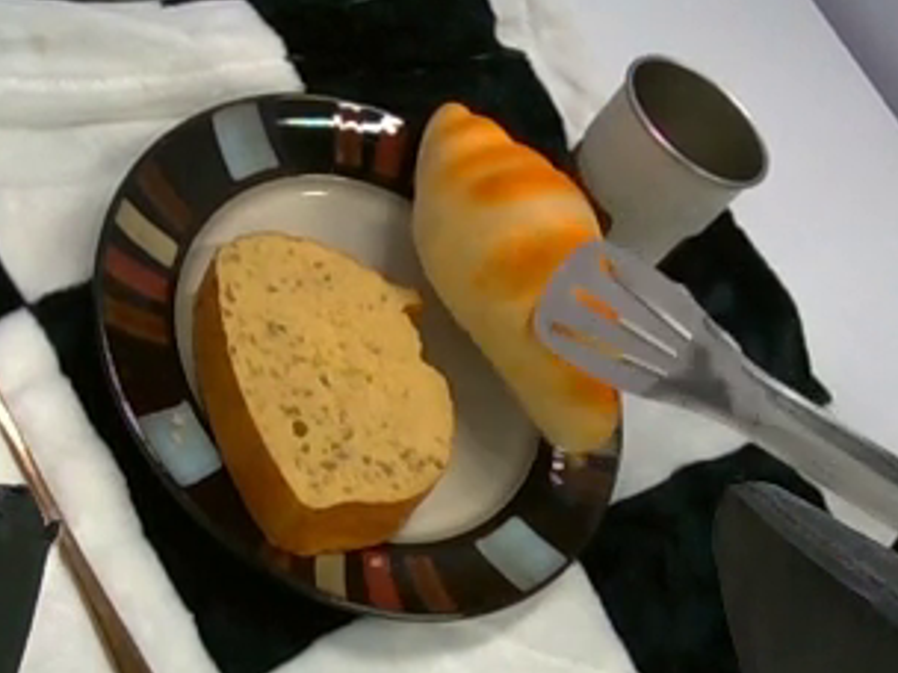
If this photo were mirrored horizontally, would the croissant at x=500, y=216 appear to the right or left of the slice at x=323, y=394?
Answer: left
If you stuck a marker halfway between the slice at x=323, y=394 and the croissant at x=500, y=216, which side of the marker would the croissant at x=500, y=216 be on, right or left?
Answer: right
